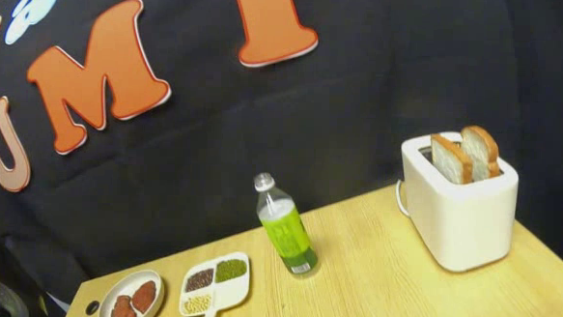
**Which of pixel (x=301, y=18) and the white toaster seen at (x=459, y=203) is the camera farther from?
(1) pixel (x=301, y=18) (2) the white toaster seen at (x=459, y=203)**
(1)

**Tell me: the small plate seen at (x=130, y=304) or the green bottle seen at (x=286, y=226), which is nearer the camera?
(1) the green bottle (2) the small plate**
(1)

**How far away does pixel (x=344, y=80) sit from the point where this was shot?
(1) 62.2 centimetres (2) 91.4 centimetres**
(1)

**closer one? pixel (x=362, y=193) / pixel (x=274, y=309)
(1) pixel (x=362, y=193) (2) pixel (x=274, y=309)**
(2)

